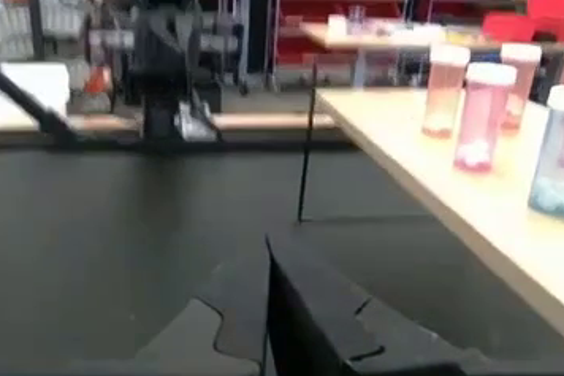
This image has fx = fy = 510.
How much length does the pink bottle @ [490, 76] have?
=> 6.4 cm.
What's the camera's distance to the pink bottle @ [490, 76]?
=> 29.6 cm.
